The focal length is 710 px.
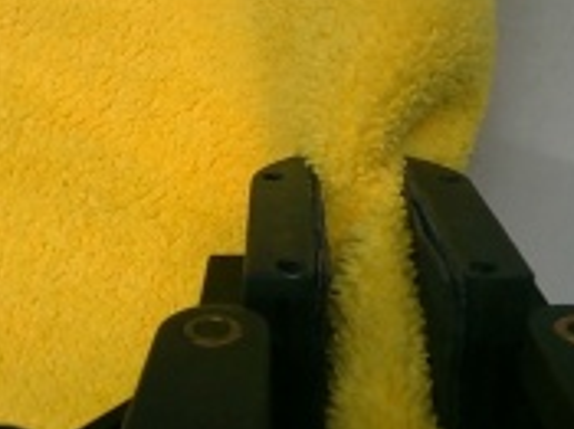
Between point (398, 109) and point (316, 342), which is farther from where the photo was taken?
point (398, 109)

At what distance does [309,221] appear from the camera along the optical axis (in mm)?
86

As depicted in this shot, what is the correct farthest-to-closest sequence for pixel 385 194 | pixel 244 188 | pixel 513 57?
pixel 513 57
pixel 244 188
pixel 385 194

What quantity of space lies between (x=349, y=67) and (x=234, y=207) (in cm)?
3.0

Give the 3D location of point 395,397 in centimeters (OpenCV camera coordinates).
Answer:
(1.3, 2.1, 8.4)

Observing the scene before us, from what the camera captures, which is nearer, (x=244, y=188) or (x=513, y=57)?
(x=244, y=188)

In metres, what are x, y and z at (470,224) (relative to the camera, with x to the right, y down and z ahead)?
(0.022, 0.001, 0.084)

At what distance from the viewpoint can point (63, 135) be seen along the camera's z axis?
0.14 meters

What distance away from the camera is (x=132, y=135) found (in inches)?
5.12

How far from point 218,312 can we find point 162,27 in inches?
3.24

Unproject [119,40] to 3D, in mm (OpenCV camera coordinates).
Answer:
(-33, -35, 141)

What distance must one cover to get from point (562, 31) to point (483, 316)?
0.09 metres

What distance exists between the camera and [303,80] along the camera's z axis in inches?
4.52

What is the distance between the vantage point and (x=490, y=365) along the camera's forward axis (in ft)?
0.25

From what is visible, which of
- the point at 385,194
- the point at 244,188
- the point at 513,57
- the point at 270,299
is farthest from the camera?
the point at 513,57

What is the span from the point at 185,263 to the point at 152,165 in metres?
0.02

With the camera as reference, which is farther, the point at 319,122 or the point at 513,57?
the point at 513,57

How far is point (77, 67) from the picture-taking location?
0.463 ft

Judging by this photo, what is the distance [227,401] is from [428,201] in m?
0.04

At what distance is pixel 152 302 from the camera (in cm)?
11.7

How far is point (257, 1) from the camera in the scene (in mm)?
131

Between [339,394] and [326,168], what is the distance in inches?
1.26

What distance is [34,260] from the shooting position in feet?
0.41
